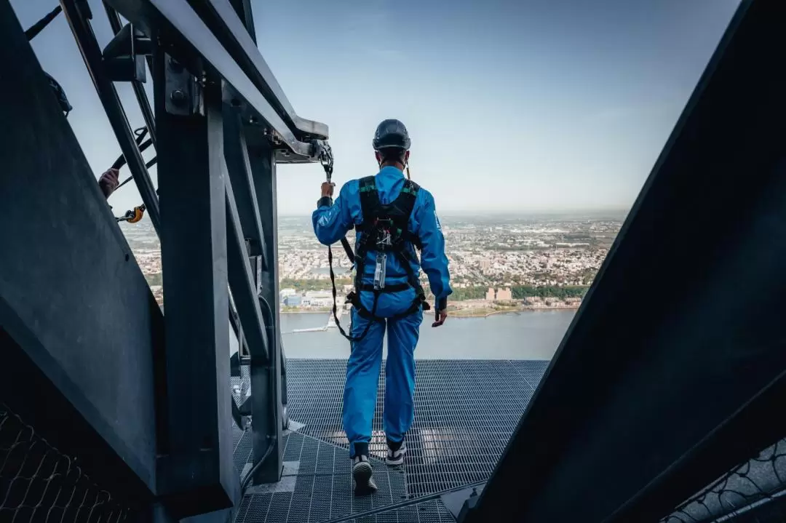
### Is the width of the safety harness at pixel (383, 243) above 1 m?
No.

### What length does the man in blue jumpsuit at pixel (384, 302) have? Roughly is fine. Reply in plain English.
Along its longest axis, the man in blue jumpsuit at pixel (384, 302) measures 1.9 m.

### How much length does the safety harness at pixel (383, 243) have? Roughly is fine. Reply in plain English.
From one end to the other, the safety harness at pixel (383, 243) is roughly 0.7 m.

